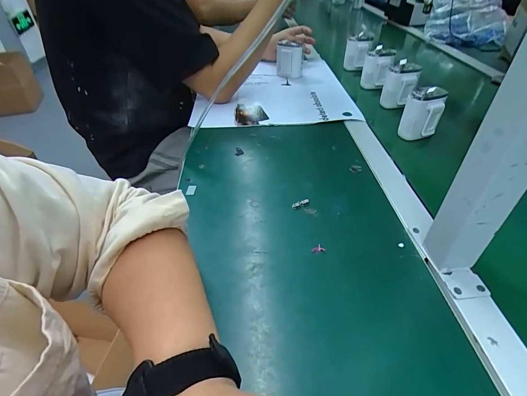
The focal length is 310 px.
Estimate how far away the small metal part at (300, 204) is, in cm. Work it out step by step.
Opposite edges: (291, 207), (309, 200)
True span ≈ 2.6 cm
Span in pixels = √((309 − 291)² + (207 − 200)²) = 19 px
Depth = focal length × true span ÷ span in pixels = 310 × 2.6 ÷ 19 = 42.4 cm
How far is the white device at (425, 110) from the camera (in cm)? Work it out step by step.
Opposite edges: (431, 86), (413, 140)
True span ≈ 9.9 cm
Span in pixels = √((431 − 413)² + (140 − 86)²) = 57 px
Depth = focal length × true span ÷ span in pixels = 310 × 9.9 ÷ 57 = 53.8 cm
